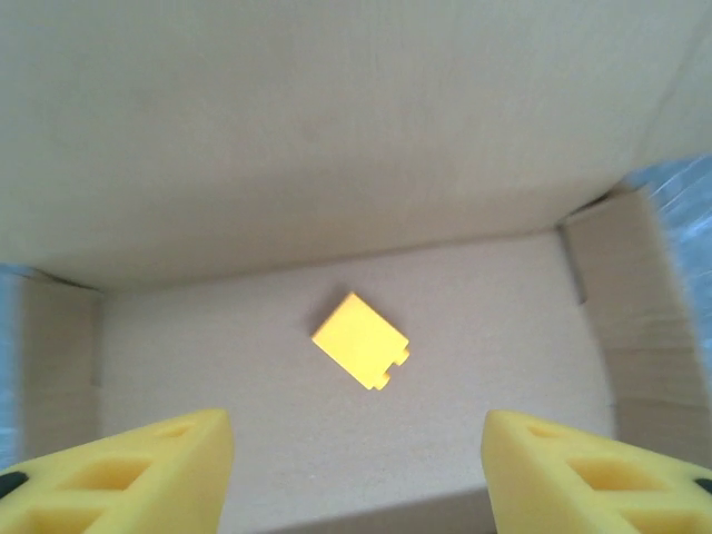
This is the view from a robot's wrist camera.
What distance is there between pixel x=546, y=204 and pixel x=635, y=228, in inches? Tell me briefly.
1.7 in or so.
How far does the camera sit from pixel x=635, y=228, in inches? Tell me briefly.
Close to 8.2 in.
Length of the straight line joining pixel x=136, y=114 and pixel x=453, y=467, in inches? Tell me briefly.
Straight line: 8.4 in.
What's the difference between how far pixel x=453, y=467 is and how far pixel x=136, y=114 is from the camera, in inches? Answer in a sentence.
It's 3.3 in deeper.
